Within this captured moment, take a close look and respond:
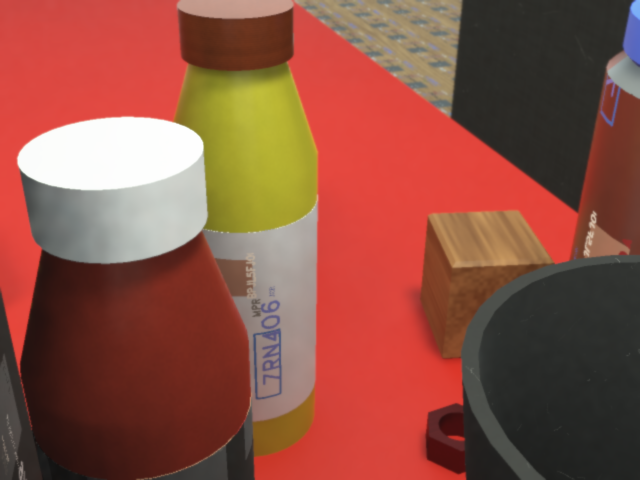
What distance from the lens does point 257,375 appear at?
9.43 inches

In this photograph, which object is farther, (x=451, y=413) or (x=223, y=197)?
(x=451, y=413)

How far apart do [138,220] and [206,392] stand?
0.035 meters

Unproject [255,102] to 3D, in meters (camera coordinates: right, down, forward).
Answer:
(-0.017, -0.035, 0.205)

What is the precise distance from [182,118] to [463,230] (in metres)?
0.129

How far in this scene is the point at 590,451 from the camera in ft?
0.607

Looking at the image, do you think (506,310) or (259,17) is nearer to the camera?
(506,310)

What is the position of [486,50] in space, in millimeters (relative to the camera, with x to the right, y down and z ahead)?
(205, -233, 985)

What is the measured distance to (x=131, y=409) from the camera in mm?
135

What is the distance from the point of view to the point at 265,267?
0.222 m

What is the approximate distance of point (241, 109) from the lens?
0.204 metres

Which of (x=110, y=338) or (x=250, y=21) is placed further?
(x=250, y=21)

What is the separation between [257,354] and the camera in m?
0.236

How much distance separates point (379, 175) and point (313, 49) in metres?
0.244

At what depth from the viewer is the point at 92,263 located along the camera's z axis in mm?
129

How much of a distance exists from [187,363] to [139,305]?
0.54 inches

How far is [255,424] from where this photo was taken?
24.9 centimetres
